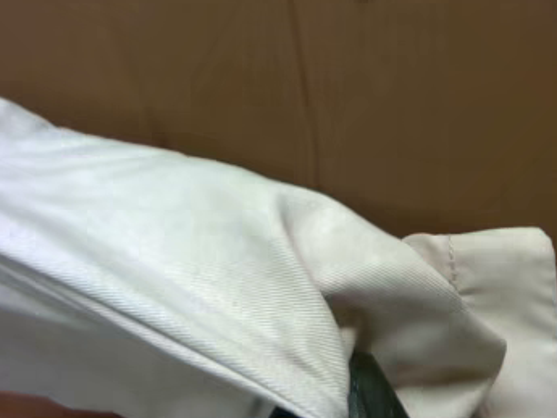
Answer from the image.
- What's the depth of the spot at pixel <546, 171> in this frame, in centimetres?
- 36.4 cm
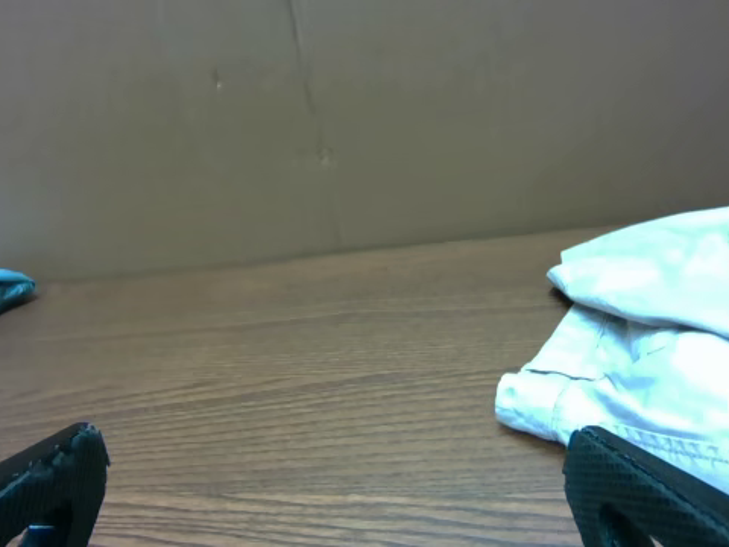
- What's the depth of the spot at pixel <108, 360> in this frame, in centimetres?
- 49.7 cm
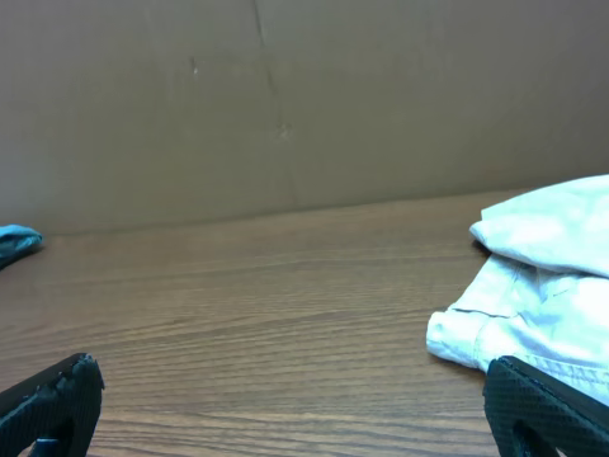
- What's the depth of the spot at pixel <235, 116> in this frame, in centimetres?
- 58.7 cm
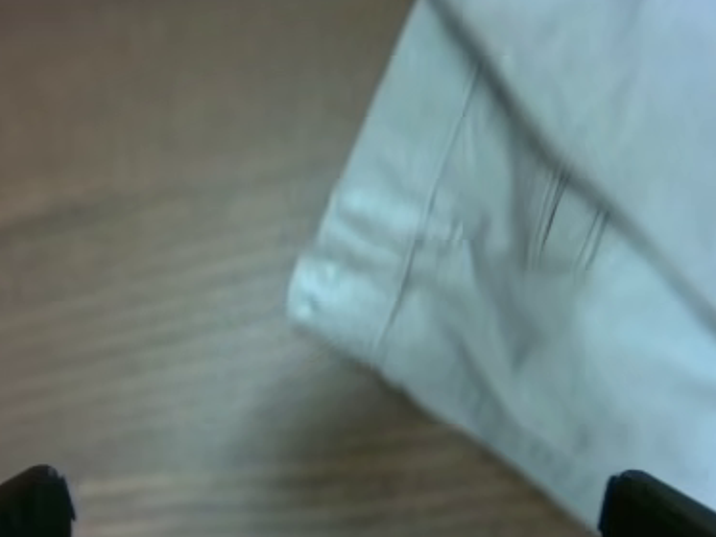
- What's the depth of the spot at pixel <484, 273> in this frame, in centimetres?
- 22.9 cm
